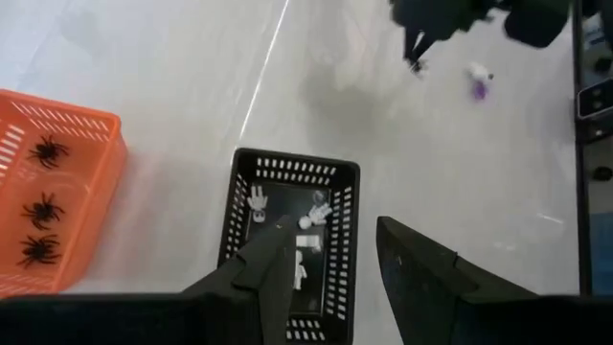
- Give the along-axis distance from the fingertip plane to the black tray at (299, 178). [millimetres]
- Roughly 191 mm ahead of the tips.
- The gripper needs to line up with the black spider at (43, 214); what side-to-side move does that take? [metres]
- For the black spider at (43, 214): 0.248 m to the left.
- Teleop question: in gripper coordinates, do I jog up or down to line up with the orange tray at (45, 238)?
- In the end effector's frame, the vertical direction toward the orange tray at (45, 238) is down.
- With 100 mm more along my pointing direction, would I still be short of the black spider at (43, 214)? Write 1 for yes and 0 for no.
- 1
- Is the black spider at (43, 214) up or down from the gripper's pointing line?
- In the gripper's own frame, the vertical direction toward the black spider at (43, 214) is down.
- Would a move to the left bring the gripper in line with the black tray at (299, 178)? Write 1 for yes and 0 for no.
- 1
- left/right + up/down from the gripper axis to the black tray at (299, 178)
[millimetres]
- The in-plane displacement from the gripper axis to the black tray at (299, 178) amounts to 21 mm to the left and 53 mm down.
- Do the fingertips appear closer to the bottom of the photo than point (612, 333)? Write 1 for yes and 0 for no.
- 0.
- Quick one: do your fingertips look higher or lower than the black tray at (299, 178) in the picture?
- In the picture, the fingertips appear lower than the black tray at (299, 178).
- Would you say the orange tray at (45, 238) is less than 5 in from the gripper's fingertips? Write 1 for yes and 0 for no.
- 0
